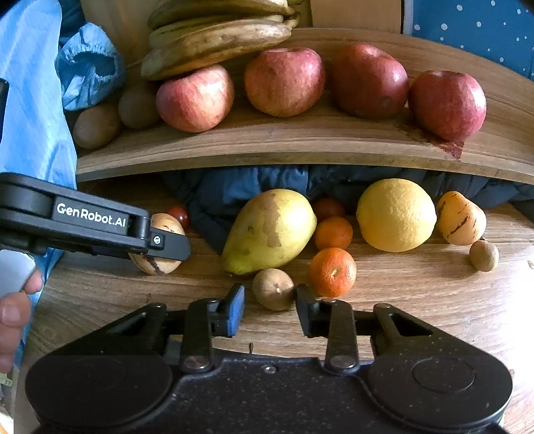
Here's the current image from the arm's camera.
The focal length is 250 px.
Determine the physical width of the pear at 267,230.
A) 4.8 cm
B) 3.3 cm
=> A
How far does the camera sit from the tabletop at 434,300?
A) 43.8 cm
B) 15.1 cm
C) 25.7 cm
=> B
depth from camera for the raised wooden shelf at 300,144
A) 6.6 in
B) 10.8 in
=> A
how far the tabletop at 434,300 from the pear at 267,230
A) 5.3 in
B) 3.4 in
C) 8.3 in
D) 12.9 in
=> A
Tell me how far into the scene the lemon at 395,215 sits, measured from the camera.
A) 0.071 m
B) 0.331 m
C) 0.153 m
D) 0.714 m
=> C
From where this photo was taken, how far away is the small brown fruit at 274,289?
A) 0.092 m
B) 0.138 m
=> B
